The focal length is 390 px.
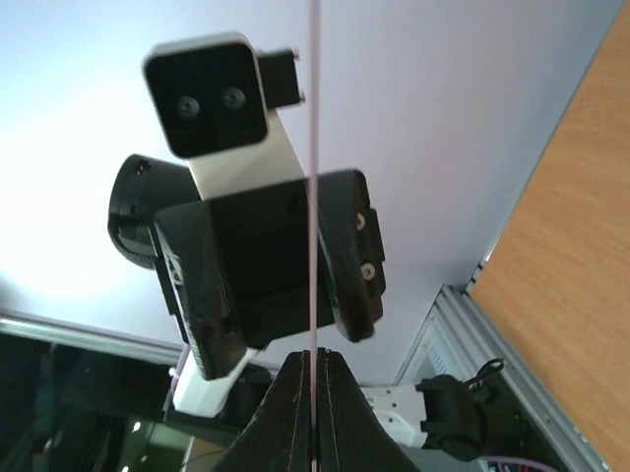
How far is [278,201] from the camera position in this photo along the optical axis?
16.6cm

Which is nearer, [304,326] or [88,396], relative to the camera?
[304,326]

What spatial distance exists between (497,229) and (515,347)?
0.257m

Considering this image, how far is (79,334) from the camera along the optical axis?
0.737 meters

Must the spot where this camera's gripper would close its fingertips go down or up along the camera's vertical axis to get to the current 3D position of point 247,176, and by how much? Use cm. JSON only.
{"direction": "up", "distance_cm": 6.0}

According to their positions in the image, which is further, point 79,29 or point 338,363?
point 79,29

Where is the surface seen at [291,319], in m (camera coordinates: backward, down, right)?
(-0.174, 0.039, -0.009)

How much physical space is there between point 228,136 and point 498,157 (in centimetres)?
64.1

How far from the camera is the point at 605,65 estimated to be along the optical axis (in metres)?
0.529

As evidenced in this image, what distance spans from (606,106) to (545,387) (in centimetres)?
38.0

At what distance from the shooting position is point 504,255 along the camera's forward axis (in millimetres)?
637

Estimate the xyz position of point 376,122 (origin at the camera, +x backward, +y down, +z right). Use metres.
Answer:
(-0.643, -0.184, 0.107)

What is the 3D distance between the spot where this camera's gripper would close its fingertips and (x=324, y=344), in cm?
76.0

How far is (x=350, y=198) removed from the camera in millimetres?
138

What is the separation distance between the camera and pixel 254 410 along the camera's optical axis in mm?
476

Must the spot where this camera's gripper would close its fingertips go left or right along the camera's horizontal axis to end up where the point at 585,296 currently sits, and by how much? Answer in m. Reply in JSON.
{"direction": "right", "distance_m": 0.336}

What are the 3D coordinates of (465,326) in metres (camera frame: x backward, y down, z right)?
(-0.681, 0.166, 0.270)

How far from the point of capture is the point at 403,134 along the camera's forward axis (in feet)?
2.146

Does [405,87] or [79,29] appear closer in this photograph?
[79,29]

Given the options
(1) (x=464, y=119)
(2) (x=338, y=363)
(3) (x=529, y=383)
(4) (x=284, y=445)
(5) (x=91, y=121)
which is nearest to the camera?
(4) (x=284, y=445)

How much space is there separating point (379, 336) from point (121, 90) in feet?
2.172

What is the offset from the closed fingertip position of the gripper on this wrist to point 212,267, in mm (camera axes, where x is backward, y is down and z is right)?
(-22, -23, -31)

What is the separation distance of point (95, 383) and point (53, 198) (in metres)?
0.427

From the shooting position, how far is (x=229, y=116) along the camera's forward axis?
15.9cm

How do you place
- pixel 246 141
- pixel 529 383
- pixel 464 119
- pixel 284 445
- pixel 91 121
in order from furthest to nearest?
pixel 464 119 > pixel 91 121 > pixel 529 383 > pixel 246 141 > pixel 284 445

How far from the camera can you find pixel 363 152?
66.3 cm

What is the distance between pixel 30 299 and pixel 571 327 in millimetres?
879
